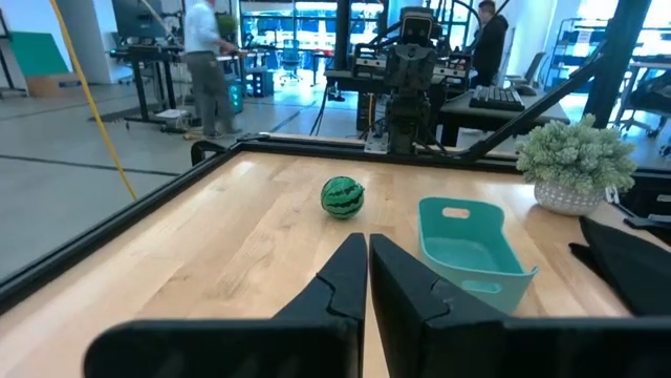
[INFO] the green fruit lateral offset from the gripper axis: left: 0.4 cm
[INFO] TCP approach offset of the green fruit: 33.6 cm
